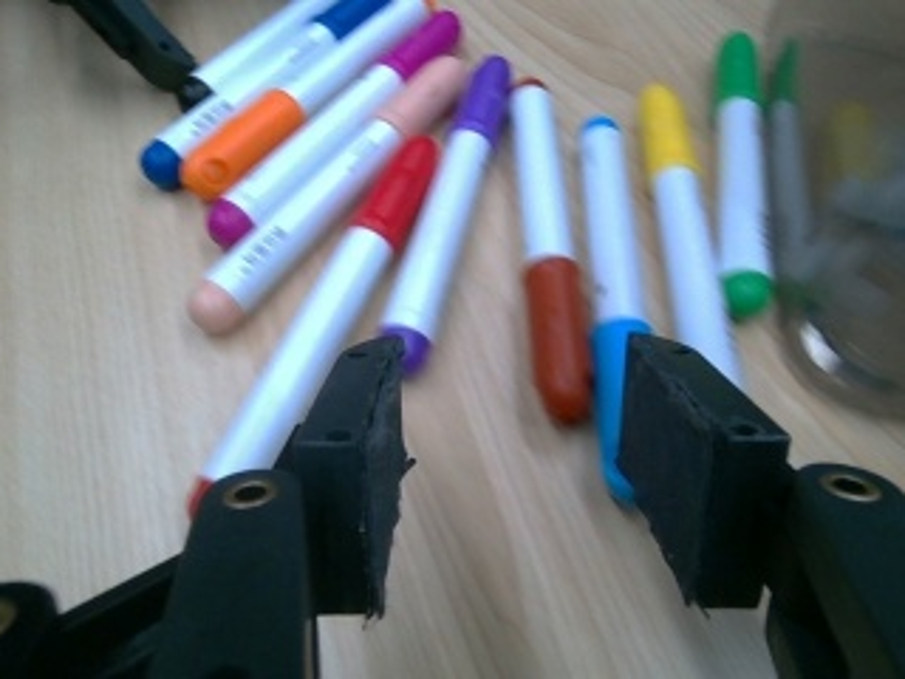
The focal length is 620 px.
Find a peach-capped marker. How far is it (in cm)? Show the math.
Position in the image: (261, 258)
Edge pixels: (312, 176), (344, 208)
Span in pixels = √((344 - 312)² + (208 - 176)²) = 45 px
Physical span ≈ 1.4 cm
Distance from the camera = focal length · physical span / span in pixels = 620 · 1.4 / 45 = 19.3 cm
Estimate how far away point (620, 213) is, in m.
0.19
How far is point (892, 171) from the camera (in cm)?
21.9
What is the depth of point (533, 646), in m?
0.13
